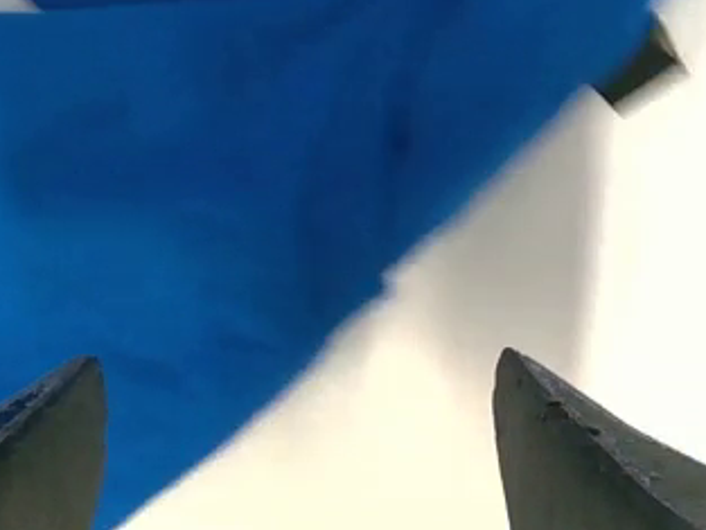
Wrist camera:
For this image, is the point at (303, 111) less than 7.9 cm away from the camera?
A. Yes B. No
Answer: B. No
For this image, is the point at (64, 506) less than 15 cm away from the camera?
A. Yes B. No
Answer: A. Yes
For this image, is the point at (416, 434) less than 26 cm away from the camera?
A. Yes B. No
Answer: A. Yes
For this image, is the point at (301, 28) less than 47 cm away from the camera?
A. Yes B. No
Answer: A. Yes
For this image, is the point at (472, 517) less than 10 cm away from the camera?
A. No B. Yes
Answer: A. No
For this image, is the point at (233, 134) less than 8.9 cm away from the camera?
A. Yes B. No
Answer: B. No
